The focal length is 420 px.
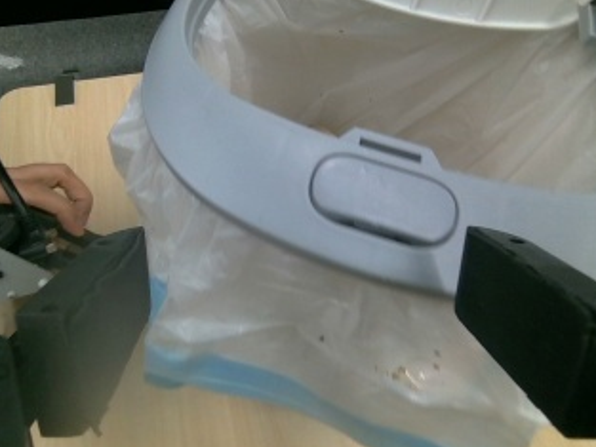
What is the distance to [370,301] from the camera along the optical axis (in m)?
0.131

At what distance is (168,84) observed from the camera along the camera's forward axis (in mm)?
133

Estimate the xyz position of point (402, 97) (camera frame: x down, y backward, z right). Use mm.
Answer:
(-85, -287, 70)

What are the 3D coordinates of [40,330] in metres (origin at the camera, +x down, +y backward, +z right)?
(0.016, -0.060, -0.039)

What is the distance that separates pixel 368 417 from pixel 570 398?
98 mm

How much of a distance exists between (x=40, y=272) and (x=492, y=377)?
23.9cm

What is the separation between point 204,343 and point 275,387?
37mm

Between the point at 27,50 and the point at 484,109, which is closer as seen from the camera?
the point at 484,109

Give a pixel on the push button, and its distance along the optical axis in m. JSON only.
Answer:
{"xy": [381, 198], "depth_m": 0.118}

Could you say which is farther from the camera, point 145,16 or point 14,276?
point 145,16

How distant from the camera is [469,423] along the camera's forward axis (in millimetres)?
138

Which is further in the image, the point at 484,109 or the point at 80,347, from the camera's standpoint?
the point at 484,109

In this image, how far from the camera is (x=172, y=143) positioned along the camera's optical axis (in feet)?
0.407

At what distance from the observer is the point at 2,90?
125.4 cm

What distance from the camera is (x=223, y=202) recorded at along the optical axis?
4.61 inches

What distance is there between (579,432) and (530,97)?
0.214 metres

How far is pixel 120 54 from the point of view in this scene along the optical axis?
137.2 centimetres

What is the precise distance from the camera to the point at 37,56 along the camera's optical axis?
4.388 ft
